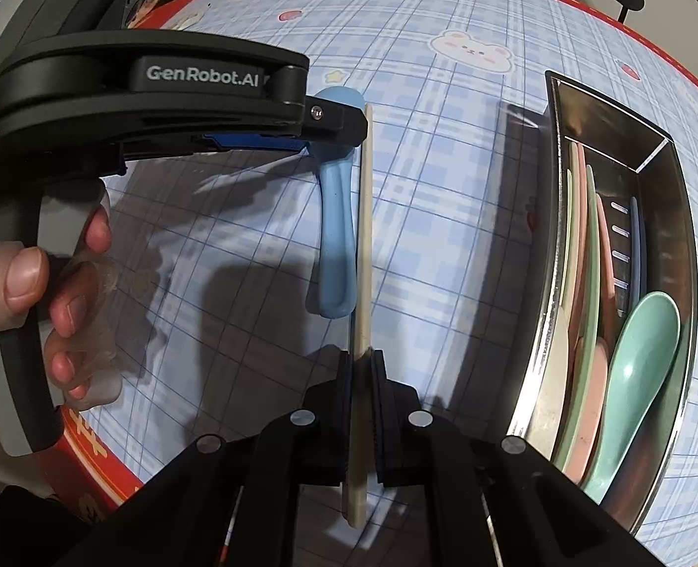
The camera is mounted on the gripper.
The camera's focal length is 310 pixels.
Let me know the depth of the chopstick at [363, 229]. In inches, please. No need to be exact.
6in
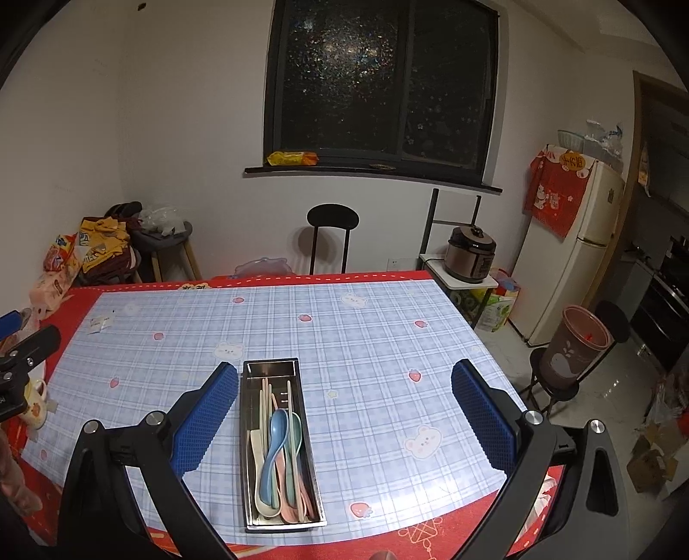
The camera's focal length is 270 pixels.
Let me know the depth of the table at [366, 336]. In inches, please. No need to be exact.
22in
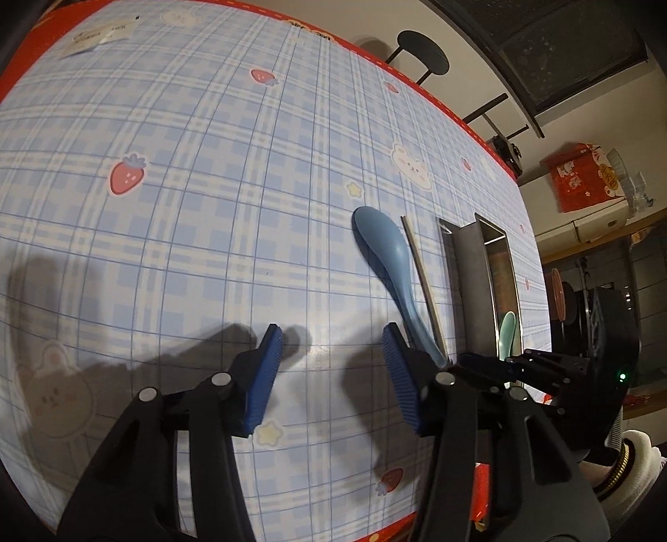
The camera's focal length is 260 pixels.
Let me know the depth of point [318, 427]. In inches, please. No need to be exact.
6in
